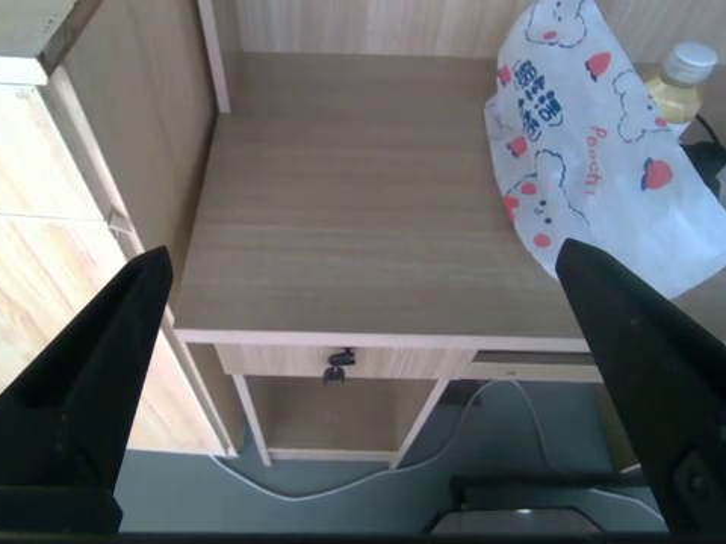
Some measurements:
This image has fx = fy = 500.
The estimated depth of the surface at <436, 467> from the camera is 109.5 cm.
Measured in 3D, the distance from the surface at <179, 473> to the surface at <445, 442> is 58.5 cm.
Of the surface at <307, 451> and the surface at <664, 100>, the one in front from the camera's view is the surface at <664, 100>.
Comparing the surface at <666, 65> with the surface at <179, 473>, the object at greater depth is the surface at <179, 473>.
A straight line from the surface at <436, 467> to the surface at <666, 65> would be 86.8 cm long.
